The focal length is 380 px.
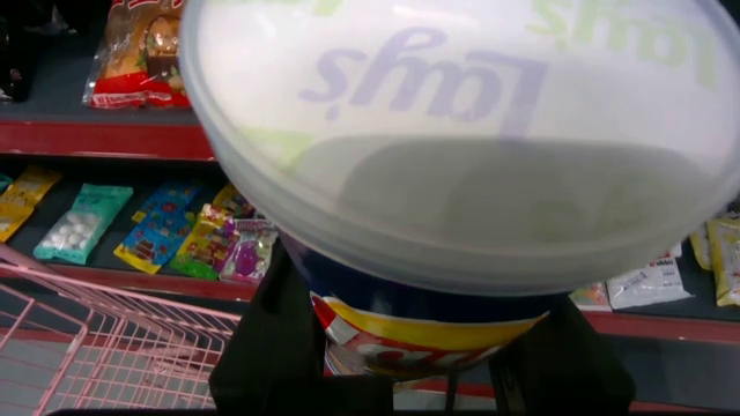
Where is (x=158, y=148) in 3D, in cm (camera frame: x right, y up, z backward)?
(-24.0, 7.6, -43.2)

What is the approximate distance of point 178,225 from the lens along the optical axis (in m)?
0.81

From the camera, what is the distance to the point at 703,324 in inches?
26.15

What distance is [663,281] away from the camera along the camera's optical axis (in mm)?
676

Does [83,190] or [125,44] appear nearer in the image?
[125,44]

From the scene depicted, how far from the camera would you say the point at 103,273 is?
76.7cm

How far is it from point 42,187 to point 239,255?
0.56 metres

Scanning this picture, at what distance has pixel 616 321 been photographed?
26.61 inches

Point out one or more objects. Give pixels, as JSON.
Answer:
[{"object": "pink cart", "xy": [104, 335]}]

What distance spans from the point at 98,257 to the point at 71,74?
0.42 meters

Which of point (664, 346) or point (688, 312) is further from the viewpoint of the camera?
point (664, 346)

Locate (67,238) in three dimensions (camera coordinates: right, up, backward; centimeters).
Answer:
(-63.4, -5.0, -79.3)

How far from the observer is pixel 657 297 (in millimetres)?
670

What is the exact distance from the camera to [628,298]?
67.1 cm

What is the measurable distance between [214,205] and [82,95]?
0.39 m

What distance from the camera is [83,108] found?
45.6 centimetres

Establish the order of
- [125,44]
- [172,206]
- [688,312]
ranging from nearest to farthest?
[125,44] → [688,312] → [172,206]

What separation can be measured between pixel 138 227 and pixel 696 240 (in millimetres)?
1125
